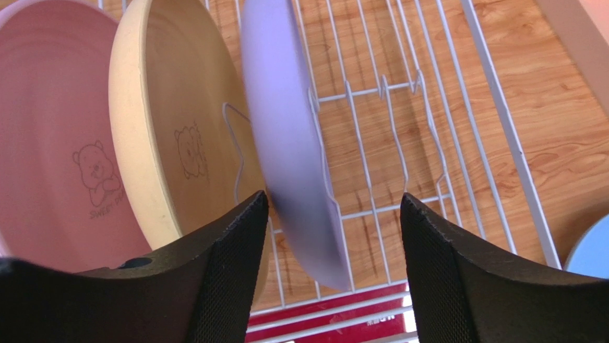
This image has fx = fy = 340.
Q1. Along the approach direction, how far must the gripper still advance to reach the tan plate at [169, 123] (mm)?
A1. About 51 mm.

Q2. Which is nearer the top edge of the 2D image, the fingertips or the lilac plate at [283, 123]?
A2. The lilac plate at [283, 123].

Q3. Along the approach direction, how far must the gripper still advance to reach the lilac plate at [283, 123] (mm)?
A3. About 11 mm.

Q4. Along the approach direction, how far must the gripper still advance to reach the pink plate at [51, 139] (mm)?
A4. About 37 mm.

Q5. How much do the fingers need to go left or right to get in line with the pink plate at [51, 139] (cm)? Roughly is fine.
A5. Left: 15 cm.

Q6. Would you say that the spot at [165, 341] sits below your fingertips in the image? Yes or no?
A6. Yes.

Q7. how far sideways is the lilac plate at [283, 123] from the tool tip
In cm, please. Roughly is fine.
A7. Left: 2 cm.

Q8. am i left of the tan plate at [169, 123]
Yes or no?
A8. No.

